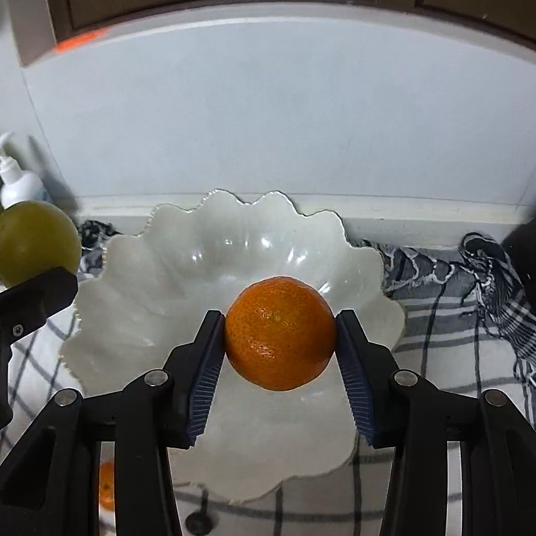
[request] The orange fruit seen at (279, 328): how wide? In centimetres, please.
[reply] 4.1 cm
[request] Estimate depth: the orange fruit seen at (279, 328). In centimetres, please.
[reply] 10.4 cm
